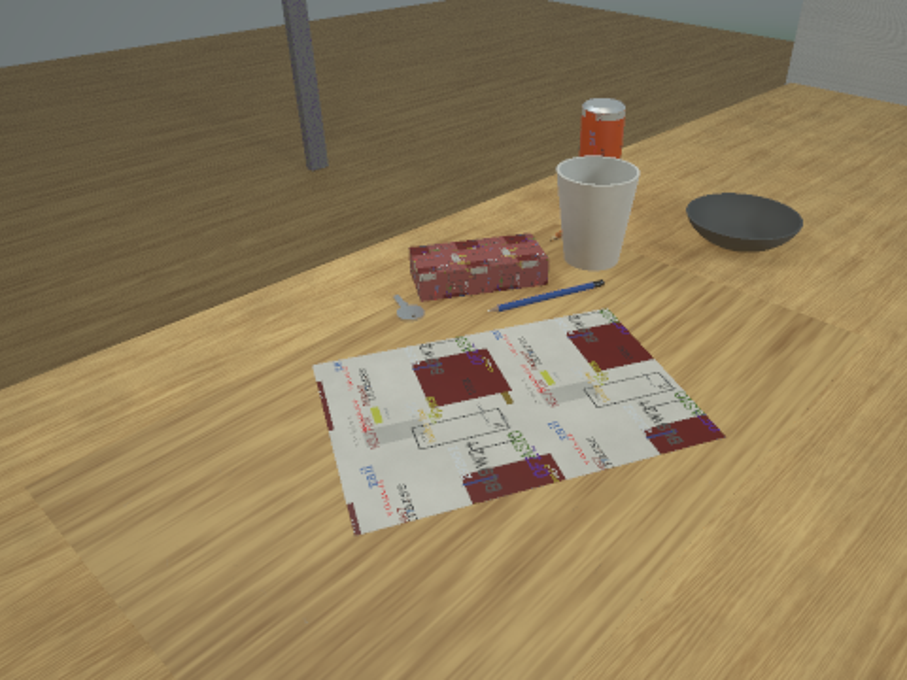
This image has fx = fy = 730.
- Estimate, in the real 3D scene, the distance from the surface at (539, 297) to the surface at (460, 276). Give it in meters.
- 0.084 meters
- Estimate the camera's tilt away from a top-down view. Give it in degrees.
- 56 degrees
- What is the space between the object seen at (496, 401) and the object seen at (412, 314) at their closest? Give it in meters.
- 0.042 meters
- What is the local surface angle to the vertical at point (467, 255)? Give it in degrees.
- 90 degrees
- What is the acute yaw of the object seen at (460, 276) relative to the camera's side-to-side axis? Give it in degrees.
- 12 degrees
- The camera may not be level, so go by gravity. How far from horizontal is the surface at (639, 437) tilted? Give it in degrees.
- 0 degrees
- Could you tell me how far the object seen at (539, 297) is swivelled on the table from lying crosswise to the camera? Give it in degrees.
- 23 degrees
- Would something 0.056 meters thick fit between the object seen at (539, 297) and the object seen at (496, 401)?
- no
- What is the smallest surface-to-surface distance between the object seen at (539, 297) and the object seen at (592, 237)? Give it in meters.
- 0.030 meters
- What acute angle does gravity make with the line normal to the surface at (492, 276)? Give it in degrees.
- 90 degrees
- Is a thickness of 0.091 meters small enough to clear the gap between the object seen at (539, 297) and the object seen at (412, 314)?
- no
